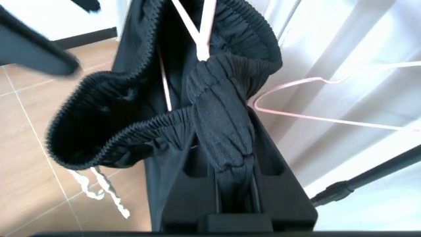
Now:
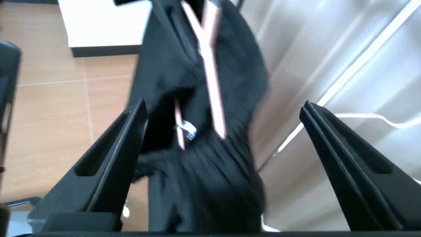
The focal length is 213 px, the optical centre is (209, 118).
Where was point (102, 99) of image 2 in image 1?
[43, 108]
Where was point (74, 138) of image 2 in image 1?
[24, 159]
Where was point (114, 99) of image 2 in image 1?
[58, 104]
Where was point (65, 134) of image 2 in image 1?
[11, 158]
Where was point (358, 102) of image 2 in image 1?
[301, 56]
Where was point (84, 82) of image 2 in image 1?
[15, 94]
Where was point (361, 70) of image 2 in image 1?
[298, 24]
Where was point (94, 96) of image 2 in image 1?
[33, 107]
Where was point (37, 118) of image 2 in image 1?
out of view
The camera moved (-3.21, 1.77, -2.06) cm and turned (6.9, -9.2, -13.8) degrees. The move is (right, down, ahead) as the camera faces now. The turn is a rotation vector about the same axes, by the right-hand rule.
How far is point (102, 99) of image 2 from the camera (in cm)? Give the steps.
Match in image 1: (43, 108)
Lens distortion: small
With the camera's turn undone = (43, 108) rotated by (-6.9, 9.2, 13.8) degrees = (96, 102)
Shift in x = 96 − 102 = -6 px, too small to triangulate
Depth by eye ≈ 141.4 cm
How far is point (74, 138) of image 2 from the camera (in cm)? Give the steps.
Match in image 1: (24, 159)
Lens distortion: too large to triangulate
Depth by eye ≈ 121.0 cm
